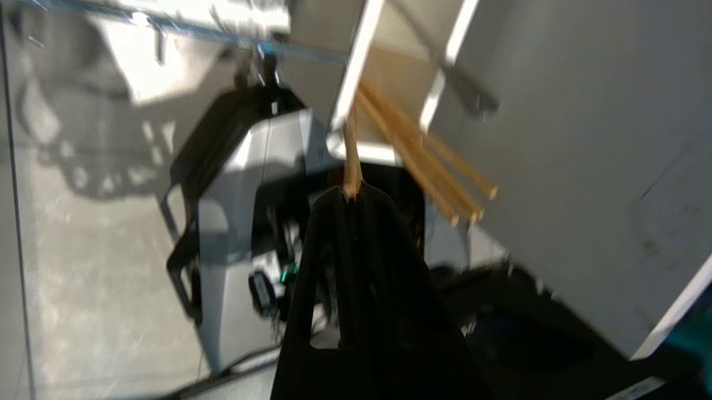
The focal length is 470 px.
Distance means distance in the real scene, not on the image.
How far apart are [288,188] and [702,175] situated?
0.581 meters

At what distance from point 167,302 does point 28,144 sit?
1.479 feet

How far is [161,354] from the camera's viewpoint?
3.604 feet

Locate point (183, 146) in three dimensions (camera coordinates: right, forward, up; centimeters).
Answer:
(-33.8, 89.6, 10.3)

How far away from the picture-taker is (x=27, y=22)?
0.717m

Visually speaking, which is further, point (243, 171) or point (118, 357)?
point (118, 357)

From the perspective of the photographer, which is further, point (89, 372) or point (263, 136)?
point (89, 372)

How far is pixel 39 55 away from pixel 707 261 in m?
0.891

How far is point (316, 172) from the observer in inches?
29.36

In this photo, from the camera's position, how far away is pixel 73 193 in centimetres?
85.3

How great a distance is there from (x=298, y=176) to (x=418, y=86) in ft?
1.301

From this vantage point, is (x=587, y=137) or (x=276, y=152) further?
(x=276, y=152)

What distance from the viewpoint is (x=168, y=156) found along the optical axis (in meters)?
0.901

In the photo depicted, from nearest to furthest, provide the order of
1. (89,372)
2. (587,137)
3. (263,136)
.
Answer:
(587,137)
(263,136)
(89,372)

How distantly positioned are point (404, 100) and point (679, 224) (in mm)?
205

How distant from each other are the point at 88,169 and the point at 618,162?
86.6 centimetres

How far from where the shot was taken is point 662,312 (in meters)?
0.240

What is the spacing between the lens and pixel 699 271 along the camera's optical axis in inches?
8.90

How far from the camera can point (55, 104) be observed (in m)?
0.780

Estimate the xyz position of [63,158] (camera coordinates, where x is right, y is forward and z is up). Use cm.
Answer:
(-53.4, 82.0, 7.6)

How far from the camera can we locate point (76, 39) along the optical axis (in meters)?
0.752

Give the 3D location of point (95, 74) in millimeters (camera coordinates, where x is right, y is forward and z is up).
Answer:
(-448, 784, 217)

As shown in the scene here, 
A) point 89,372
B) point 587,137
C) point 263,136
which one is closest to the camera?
point 587,137
